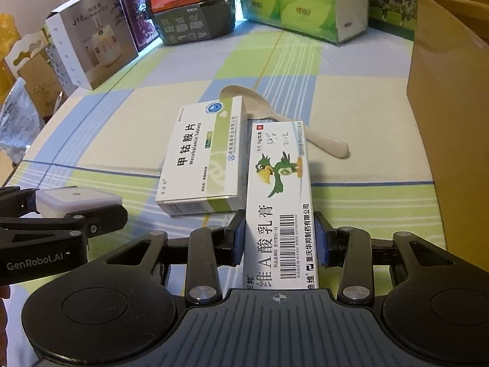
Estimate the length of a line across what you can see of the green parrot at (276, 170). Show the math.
True span ~ 2.6 cm
Opposite edges: (260, 178), (301, 160)
Span in pixels = sqrt((301 - 260)**2 + (178 - 160)**2) = 45 px
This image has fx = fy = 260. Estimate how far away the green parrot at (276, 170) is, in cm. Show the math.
Distance from the camera = focal length * true span / span in pixels = 260 * 2.6 / 45 = 15.0 cm
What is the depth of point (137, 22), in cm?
46.0
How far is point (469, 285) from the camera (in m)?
0.050
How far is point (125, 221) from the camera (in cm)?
16.1
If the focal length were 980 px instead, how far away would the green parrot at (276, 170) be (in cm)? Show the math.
Distance from the camera = focal length * true span / span in pixels = 980 * 2.6 / 45 = 56.6 cm
